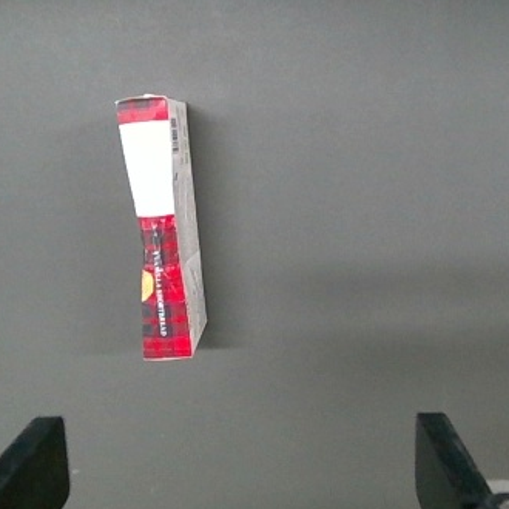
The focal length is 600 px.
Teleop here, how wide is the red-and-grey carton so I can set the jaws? 0.046 m
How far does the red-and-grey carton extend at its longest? 0.217 m
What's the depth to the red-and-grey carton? 0.486 m
